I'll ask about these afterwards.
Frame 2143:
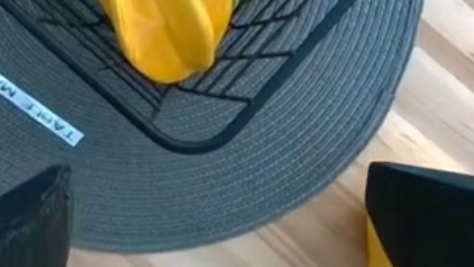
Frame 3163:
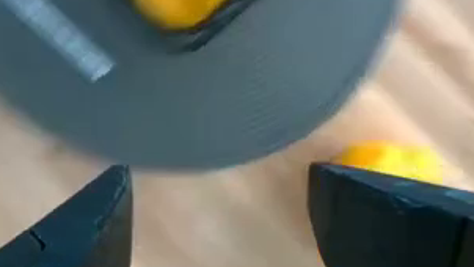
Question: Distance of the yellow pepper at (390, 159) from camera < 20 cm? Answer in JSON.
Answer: {"answer": false}

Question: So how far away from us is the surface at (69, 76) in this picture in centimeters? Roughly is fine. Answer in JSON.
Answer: {"answer_cm": 37}

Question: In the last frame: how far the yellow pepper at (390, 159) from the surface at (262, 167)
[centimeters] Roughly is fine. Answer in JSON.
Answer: {"answer_cm": 10}

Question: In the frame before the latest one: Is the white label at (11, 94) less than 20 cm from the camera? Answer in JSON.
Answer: {"answer": false}

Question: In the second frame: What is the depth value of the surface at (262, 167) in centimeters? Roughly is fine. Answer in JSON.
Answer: {"answer_cm": 40}

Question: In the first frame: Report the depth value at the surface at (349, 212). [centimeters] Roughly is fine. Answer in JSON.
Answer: {"answer_cm": 34}

